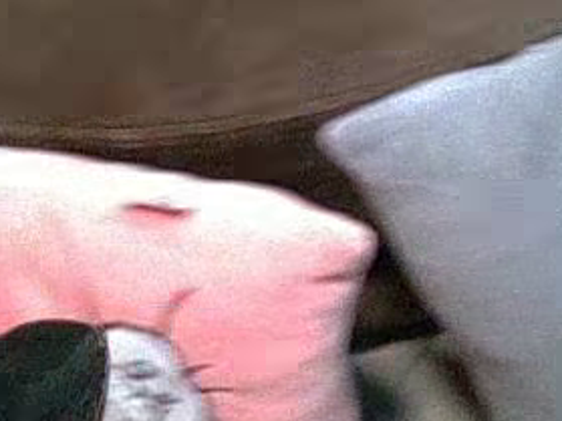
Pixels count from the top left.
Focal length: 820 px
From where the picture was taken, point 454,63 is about 34.8 cm away.
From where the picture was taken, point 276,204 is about 32.1 cm away.
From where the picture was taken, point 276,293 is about 31.6 cm away.
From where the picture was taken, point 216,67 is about 36.2 cm away.
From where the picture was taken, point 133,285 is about 32.7 cm away.
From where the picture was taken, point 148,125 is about 37.5 cm away.
